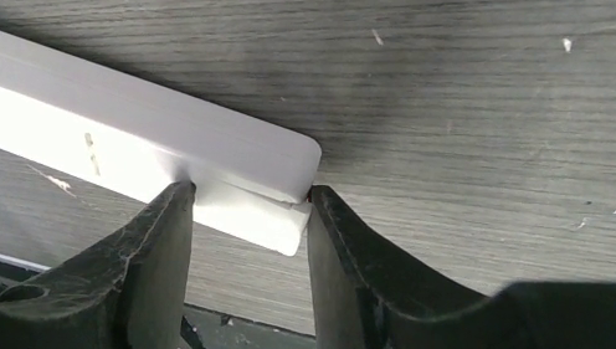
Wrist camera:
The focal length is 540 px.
[request] Which sits closer to the camera, the point at (267, 27) or the point at (8, 234), in this frame?
[reply] point at (267, 27)
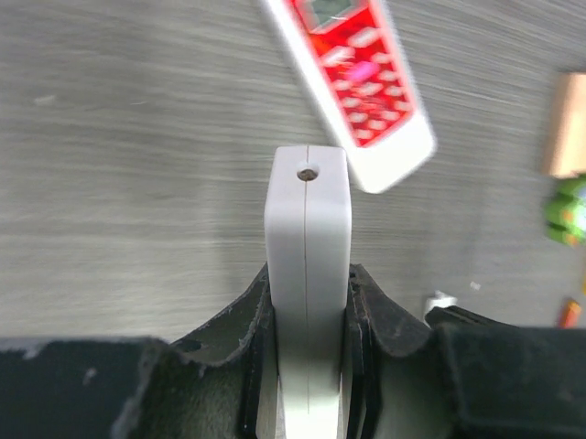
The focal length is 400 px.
[request] Which sits closer to the camera, the point at (258, 154) or the point at (99, 78), in this frame?
[reply] point at (99, 78)
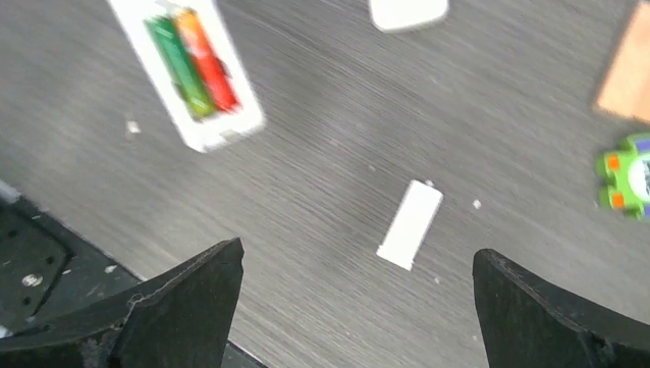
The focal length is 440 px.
[request] Which sits closer to the camera, the point at (569, 207) or the point at (175, 318), in this frame?
[reply] point at (175, 318)
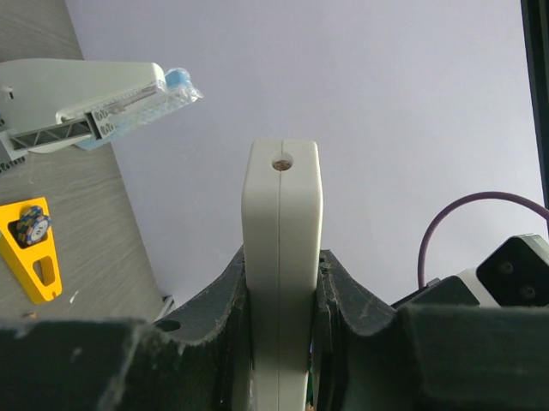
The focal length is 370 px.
[request] Which sits closer to the camera, the point at (0, 129) or the point at (383, 165), in this frame?
[reply] point at (0, 129)
